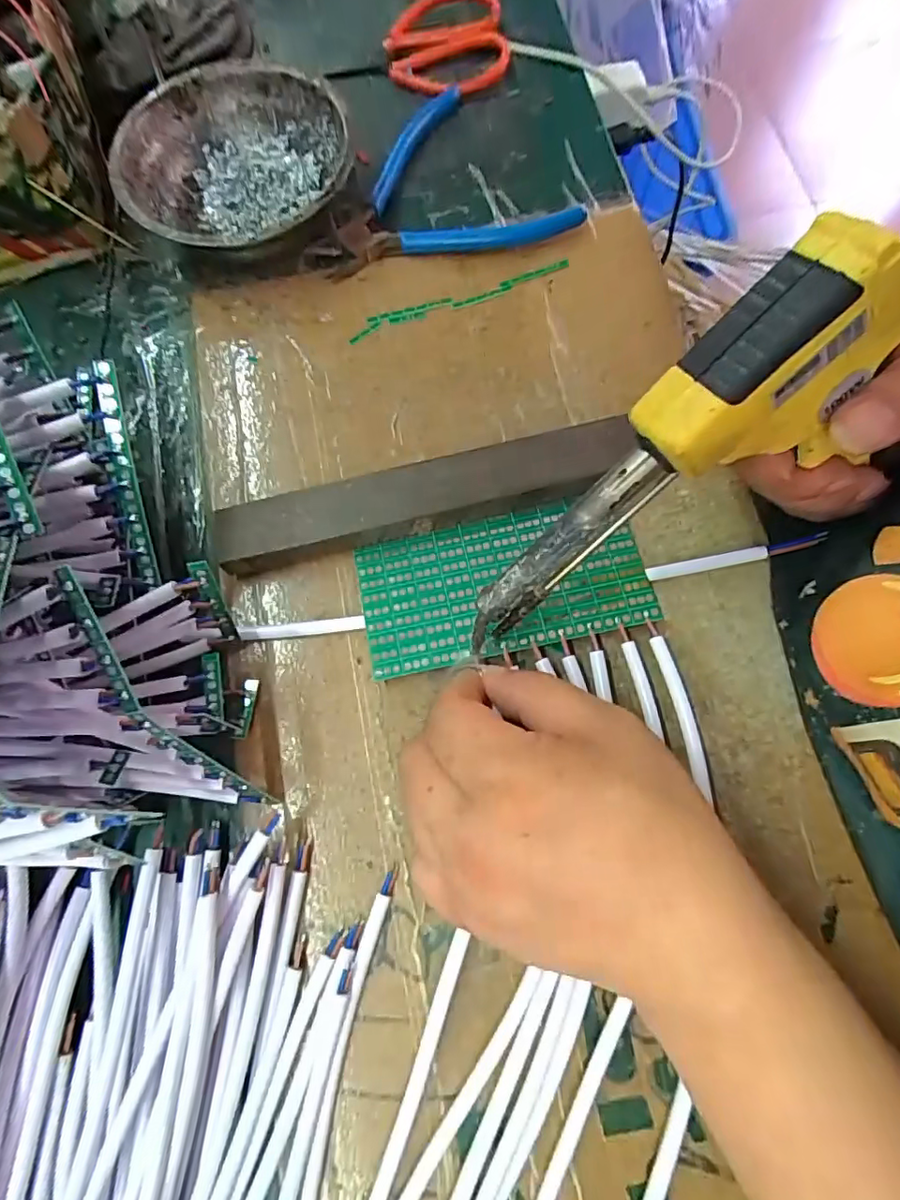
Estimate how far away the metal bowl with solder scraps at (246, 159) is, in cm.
30.7
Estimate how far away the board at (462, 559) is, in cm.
25.5
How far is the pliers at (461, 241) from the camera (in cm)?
32.1
